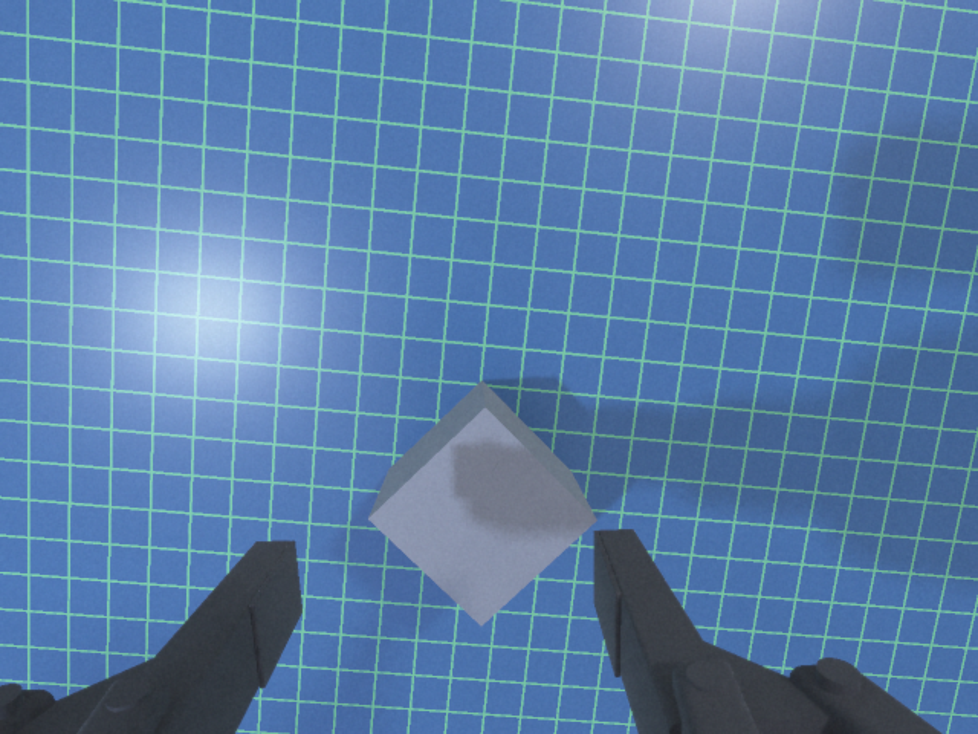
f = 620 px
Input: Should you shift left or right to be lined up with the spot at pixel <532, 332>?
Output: Right.
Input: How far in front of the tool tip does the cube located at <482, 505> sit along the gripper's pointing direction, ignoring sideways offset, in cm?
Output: About 6.3 cm.
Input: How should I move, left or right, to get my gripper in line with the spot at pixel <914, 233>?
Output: Right.
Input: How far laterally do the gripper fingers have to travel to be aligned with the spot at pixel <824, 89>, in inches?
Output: Right: 4.8 in.
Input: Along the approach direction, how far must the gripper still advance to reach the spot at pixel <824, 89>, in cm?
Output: About 12.2 cm.
